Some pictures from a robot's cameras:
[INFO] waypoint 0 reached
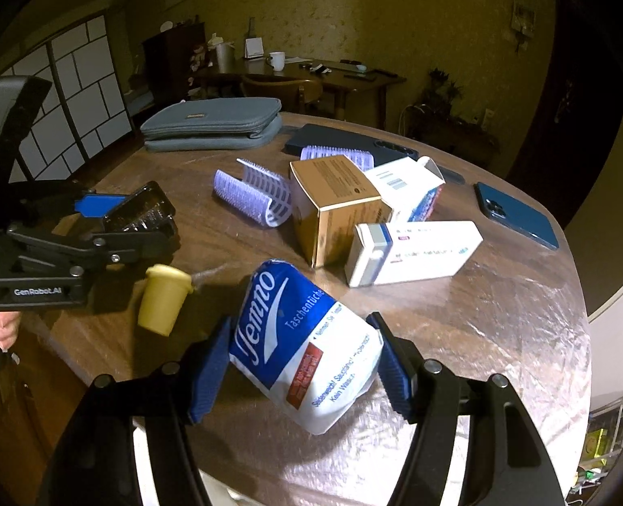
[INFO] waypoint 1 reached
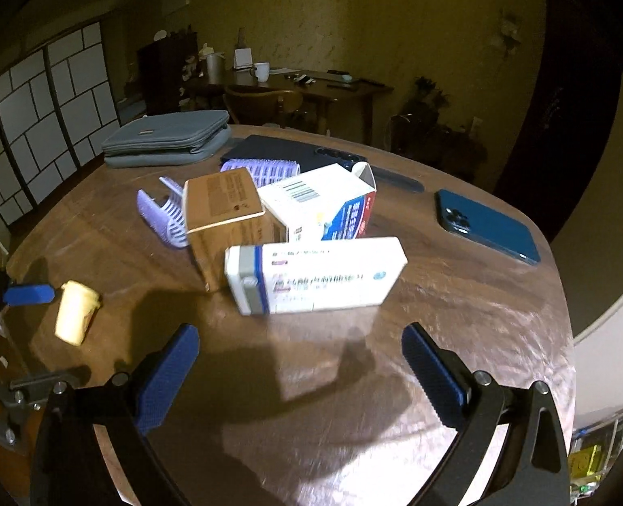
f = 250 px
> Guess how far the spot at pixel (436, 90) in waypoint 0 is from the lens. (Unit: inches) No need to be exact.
Approximately 45 inches.
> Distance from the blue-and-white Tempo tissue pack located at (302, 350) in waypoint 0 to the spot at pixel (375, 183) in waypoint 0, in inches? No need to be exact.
Approximately 5 inches.
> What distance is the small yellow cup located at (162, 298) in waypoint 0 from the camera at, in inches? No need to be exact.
Approximately 5 inches.
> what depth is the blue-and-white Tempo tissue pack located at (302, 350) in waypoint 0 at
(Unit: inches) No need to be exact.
Approximately 3 inches.
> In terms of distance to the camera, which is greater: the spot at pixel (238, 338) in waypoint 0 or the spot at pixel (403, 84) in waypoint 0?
The spot at pixel (403, 84) in waypoint 0.
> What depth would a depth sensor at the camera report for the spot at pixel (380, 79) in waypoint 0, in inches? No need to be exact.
Approximately 43 inches.
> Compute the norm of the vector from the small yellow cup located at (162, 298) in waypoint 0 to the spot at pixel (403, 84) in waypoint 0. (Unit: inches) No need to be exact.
Approximately 69 inches.
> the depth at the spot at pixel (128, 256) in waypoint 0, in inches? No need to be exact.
Approximately 4 inches.
